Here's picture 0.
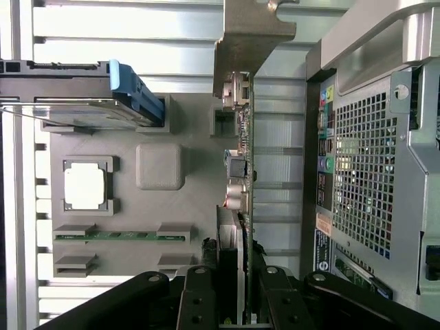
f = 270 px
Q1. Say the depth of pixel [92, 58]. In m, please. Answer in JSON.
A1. {"value_m": 0.305}

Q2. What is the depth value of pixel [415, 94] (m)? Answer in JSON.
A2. {"value_m": 0.159}

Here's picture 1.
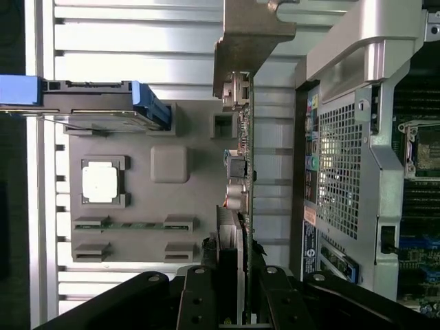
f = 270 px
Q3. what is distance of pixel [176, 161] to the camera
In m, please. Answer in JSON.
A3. {"value_m": 0.205}

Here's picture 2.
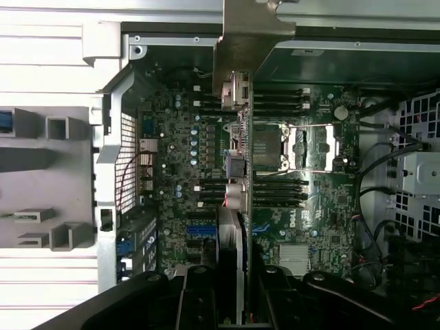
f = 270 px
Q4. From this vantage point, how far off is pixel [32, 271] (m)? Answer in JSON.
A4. {"value_m": 0.403}

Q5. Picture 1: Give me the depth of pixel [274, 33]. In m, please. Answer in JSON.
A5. {"value_m": 0.094}

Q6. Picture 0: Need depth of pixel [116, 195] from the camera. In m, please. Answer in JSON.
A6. {"value_m": 0.305}

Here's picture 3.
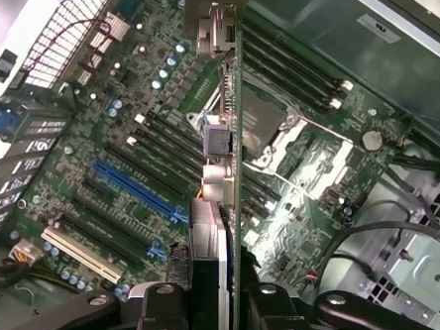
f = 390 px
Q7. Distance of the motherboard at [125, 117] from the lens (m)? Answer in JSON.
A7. {"value_m": 0.370}

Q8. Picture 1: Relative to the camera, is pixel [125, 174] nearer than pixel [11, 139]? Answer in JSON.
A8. {"value": true}

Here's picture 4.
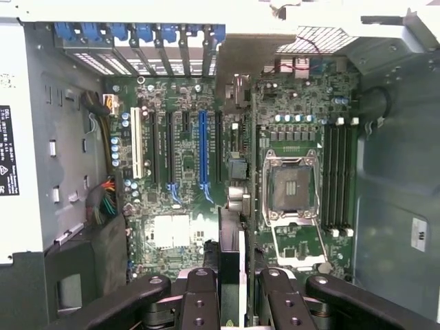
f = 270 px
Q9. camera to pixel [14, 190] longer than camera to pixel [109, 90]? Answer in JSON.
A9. {"value": false}

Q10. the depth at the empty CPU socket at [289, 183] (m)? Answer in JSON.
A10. {"value_m": 0.358}

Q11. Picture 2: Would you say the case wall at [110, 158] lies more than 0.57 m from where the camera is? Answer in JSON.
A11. {"value": false}

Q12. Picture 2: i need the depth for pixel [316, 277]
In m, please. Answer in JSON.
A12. {"value_m": 0.102}

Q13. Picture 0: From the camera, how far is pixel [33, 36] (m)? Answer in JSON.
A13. {"value_m": 0.304}

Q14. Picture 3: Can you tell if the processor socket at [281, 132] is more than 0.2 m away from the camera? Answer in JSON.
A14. {"value": true}

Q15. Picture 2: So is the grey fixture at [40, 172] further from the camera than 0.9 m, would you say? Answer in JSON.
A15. {"value": false}

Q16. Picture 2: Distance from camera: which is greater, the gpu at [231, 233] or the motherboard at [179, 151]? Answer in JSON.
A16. {"value": "motherboard"}

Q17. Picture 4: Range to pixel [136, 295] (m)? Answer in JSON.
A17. {"value_m": 0.089}

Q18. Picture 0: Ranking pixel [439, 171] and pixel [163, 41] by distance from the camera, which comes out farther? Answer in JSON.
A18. {"value": "pixel [163, 41]"}

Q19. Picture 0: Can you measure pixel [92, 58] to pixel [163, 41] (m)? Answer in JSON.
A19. {"value_m": 0.084}

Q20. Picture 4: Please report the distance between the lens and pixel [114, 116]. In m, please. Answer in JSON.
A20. {"value_m": 0.331}

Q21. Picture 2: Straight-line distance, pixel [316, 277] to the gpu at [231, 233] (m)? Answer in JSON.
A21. {"value_m": 0.041}

